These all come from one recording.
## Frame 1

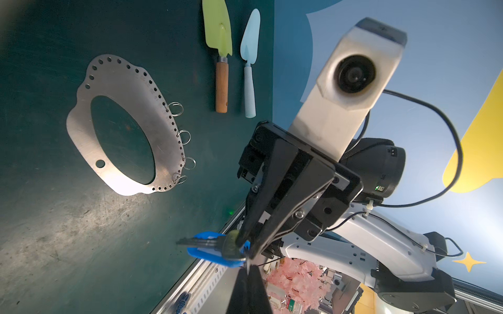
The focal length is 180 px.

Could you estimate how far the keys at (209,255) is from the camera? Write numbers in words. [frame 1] Fifteen centimetres
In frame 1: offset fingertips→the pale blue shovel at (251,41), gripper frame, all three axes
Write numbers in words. One centimetre to the right; sixteen centimetres up; forty centimetres forward
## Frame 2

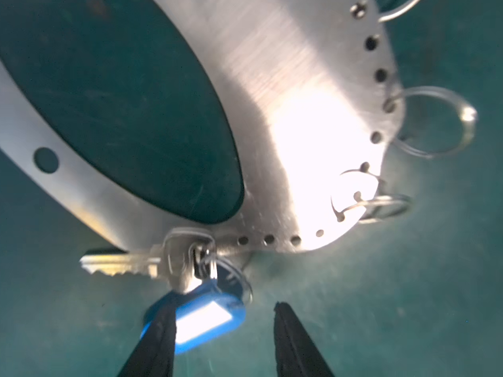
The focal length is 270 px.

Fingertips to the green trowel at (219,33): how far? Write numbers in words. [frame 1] Thirty-five centimetres
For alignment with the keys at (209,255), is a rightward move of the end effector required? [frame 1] Nope
